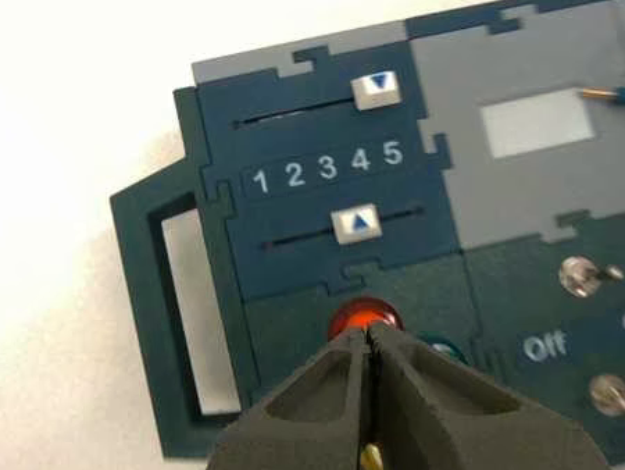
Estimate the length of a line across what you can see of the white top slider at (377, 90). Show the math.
True size ≈ 1.9 cm
Endpoints: (354, 95), (398, 86)
Size in the image = √((398 - 354)² + (95 - 86)²) = 45 px
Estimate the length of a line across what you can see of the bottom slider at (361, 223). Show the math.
True size ≈ 2.0 cm
Endpoints: (333, 229), (378, 220)
Size in the image = √((378 - 333)² + (229 - 220)²) = 46 px
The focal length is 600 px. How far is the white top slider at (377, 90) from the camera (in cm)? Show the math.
Depth = focal length × true size / size in the image = 600 × 1.9 / 45 = 25.3 cm
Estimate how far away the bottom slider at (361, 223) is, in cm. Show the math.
Depth = focal length × true size / size in the image = 600 × 2.0 / 46 = 26.1 cm
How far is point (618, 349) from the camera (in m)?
0.267
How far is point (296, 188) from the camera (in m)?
0.266
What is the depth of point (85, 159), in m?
0.351
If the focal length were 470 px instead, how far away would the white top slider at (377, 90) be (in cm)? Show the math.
Depth = focal length × true size / size in the image = 470 × 1.9 / 45 = 19.8 cm
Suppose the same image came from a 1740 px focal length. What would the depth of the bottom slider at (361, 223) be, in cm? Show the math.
Depth = focal length × true size / size in the image = 1740 × 2.0 / 46 = 75.7 cm
